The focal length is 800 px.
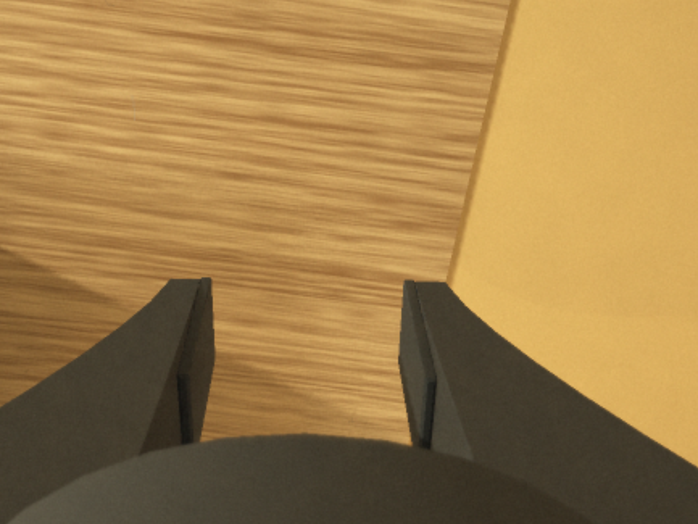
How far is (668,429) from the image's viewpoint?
0.241m

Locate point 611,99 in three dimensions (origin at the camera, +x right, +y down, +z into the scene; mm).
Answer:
(62, -39, 194)

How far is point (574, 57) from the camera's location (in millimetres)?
189

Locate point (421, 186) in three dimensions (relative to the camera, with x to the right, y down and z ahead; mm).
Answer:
(18, -19, 202)

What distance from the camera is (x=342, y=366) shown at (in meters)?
0.227

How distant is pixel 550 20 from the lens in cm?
18.4

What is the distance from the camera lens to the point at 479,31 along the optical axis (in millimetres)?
184

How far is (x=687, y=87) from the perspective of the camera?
0.633 feet

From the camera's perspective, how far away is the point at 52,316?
0.217 m

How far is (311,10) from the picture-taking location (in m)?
0.180

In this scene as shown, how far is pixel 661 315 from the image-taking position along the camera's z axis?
22.2 cm
